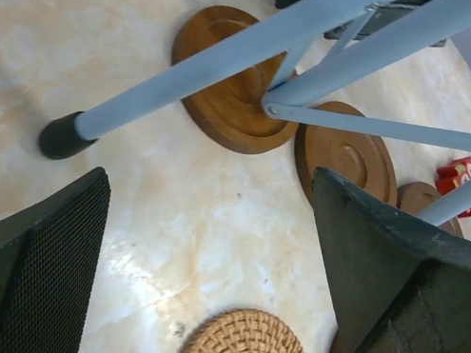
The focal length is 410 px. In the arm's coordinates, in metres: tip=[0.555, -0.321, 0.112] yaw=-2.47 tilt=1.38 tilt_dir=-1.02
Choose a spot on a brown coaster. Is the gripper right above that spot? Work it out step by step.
Brown coaster: pixel (225, 107)
Spot straight below the gripper: (122, 224)
Error right in the picture ≈ 0.058 m
Error up in the picture ≈ 0.082 m
Picture right, in the arm's axes = (cos(yaw), sin(yaw)) = (cos(-2.47), sin(-2.47)) = (-0.783, -0.622)
Picture up, in the arm's axes = (-sin(yaw), cos(yaw)) = (0.622, -0.783)
Move = error right * picture right + error up * picture up = 0.058 * (-0.783, -0.622) + 0.082 * (0.622, -0.783) = (0.006, -0.100) m
Goal = tip + move = (0.555, -0.321) + (0.006, -0.100) = (0.561, -0.421) m
Length of the move = sqrt(0.006^2 + (-0.100)^2) = 0.100 m
Lined up (within 0.02 m)? 0.100 >= 0.02, so no
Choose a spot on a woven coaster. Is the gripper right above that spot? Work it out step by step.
Woven coaster: pixel (246, 331)
Spot straight below the gripper: (122, 224)
Error right in the picture ≈ 0.080 m
Error up in the picture ≈ -0.049 m
Picture right, in the arm's axes = (cos(yaw), sin(yaw)) = (cos(-2.47), sin(-2.47)) = (-0.783, -0.622)
Picture up, in the arm's axes = (-sin(yaw), cos(yaw)) = (0.622, -0.783)
Move = error right * picture right + error up * picture up = 0.080 * (-0.783, -0.622) + (-0.049) * (0.622, -0.783) = (-0.093, -0.011) m
Goal = tip + move = (0.555, -0.321) + (-0.093, -0.011) = (0.462, -0.332) m
Length of the move = sqrt((-0.093)^2 + (-0.011)^2) = 0.094 m
Lined up (within 0.02 m)? 0.094 >= 0.02, so no
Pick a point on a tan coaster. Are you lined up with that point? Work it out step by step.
Tan coaster: pixel (418, 193)
Spot straight below the gripper: (122, 224)
Error right in the picture ≈ 0.277 m
Error up in the picture ≈ 0.064 m
Picture right, in the arm's axes = (cos(yaw), sin(yaw)) = (cos(-2.47), sin(-2.47)) = (-0.783, -0.622)
Picture up, in the arm's axes = (-sin(yaw), cos(yaw)) = (0.622, -0.783)
Move = error right * picture right + error up * picture up = 0.277 * (-0.783, -0.622) + 0.064 * (0.622, -0.783) = (-0.177, -0.222) m
Goal = tip + move = (0.555, -0.321) + (-0.177, -0.222) = (0.378, -0.543) m
Length of the move = sqrt((-0.177)^2 + (-0.222)^2) = 0.284 m
Lined up (within 0.02 m)? 0.284 >= 0.02, so no
